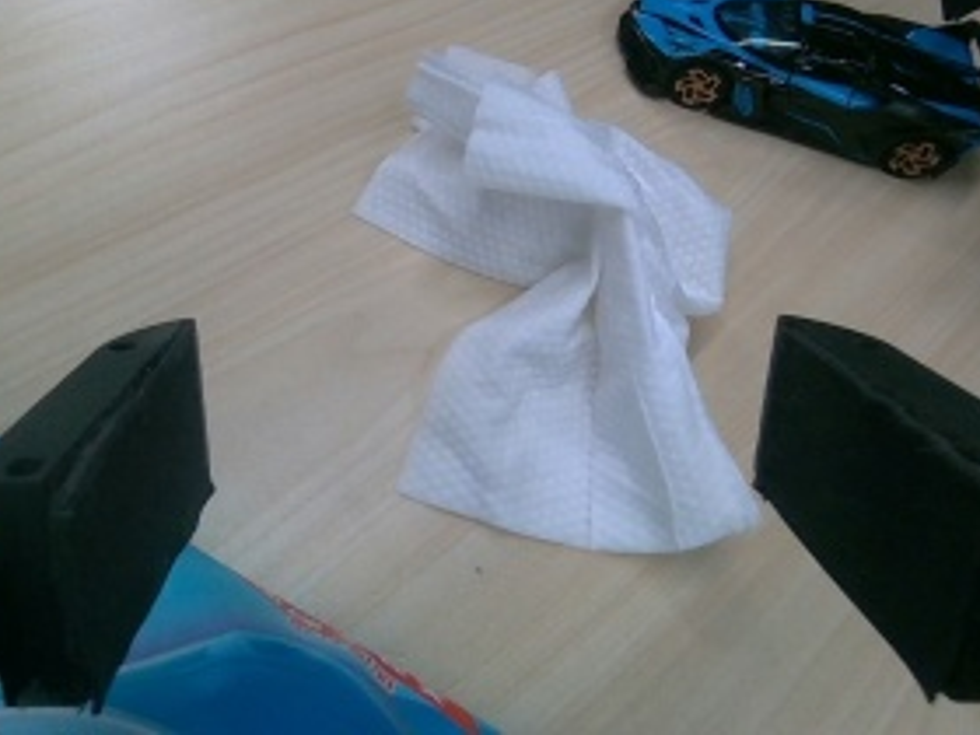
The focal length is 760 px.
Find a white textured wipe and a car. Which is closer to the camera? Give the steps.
White textured wipe: pixel (565, 449), depth ≈ 21.9 cm
Car: pixel (890, 92), depth ≈ 28.5 cm
Comparison: 21.9 < 28.5
Closer: white textured wipe
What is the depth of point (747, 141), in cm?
29.9
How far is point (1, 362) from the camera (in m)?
0.204
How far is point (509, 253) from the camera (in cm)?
24.0
